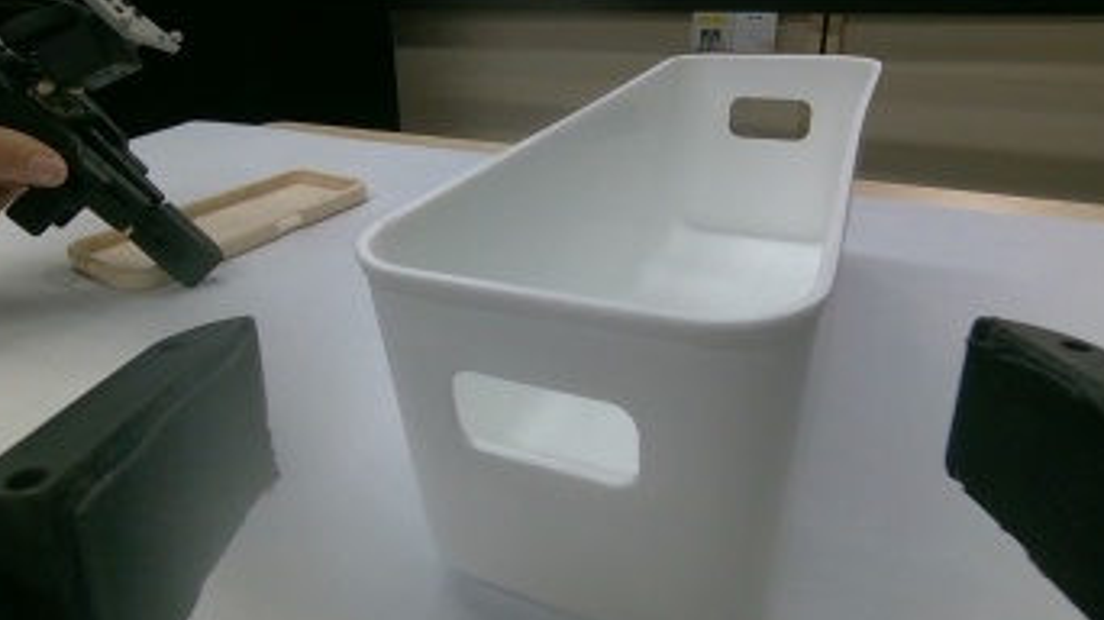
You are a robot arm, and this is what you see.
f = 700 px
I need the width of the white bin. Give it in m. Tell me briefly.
About 0.090 m across.
